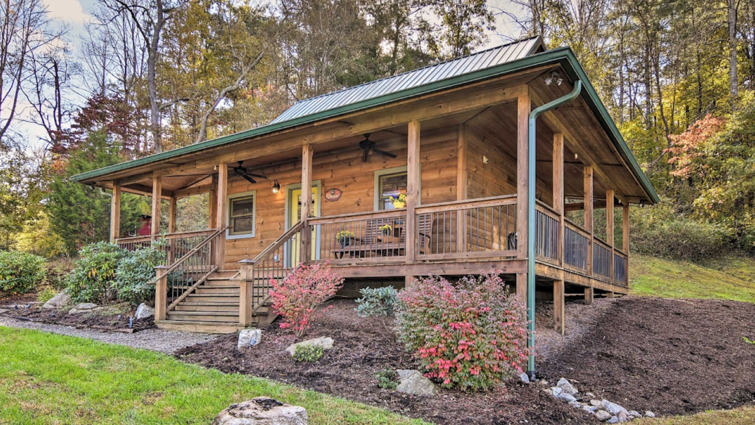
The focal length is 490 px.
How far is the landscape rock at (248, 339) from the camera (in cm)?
638.3
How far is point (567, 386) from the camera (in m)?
5.31
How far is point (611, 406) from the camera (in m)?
4.80
